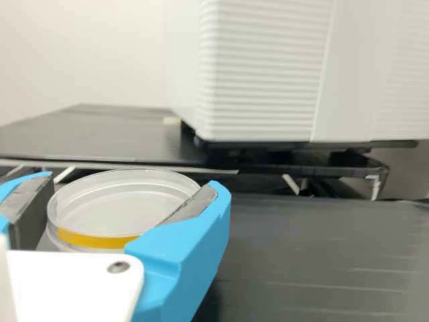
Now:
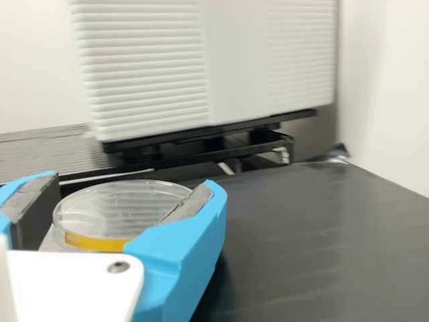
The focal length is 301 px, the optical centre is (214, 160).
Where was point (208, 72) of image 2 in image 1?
[321, 87]
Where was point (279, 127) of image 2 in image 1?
[369, 152]
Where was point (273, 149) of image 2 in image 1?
[367, 176]
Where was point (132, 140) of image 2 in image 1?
[229, 142]
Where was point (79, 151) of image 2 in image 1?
[163, 138]
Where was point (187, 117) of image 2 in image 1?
[289, 129]
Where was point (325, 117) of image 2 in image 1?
[424, 150]
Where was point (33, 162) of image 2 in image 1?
[124, 142]
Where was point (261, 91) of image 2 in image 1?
[370, 115]
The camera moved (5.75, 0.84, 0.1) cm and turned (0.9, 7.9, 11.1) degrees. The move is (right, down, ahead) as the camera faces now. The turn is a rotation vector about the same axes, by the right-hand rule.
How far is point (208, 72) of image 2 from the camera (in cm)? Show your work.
Same point in image 1: (321, 87)
Lens distortion: small
Corrected for the turn = (321, 87) rotated by (-0.9, -7.9, -11.1) degrees = (261, 80)
Shift in x = 261 - 208 = 53 px
Pixels from centre = 261 - 214 = 47 px
Depth = (focal length * move right - pixels from centre * move ahead) / shift = (301 * 5.75 - 47 * 0.1) / 53 = (1730.75 - 4.7) / 53 = 1726.05 / 53 = 32.6 cm
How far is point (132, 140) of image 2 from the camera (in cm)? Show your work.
Same point in image 1: (229, 142)
Lens distortion: small
Corrected for the turn = (229, 142) rotated by (-0.9, -7.9, -11.1) degrees = (184, 148)
Shift in x = 184 - 132 = 52 px
Pixels from centre = 184 - 214 = -30 px
Depth = (focal length * move right - pixels from centre * move ahead) / shift = (301 * 5.75 - (-30) * 0.1) / 52 = (1730.75 - (-3)) / 52 = 1733.75 / 52 = 33.3 cm
